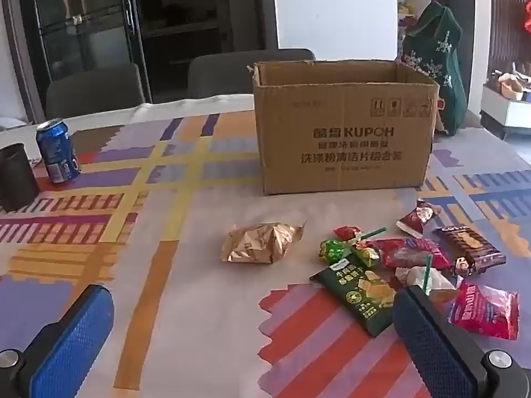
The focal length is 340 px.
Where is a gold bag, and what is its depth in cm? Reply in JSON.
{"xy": [257, 242], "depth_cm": 33.2}
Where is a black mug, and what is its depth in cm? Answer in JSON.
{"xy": [10, 176], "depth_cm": 46.5}
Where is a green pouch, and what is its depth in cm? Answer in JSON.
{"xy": [359, 295], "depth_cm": 28.6}
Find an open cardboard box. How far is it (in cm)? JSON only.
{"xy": [343, 136], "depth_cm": 40.0}
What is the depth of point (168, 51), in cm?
332.5
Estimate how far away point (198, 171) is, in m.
0.534
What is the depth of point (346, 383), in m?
0.222
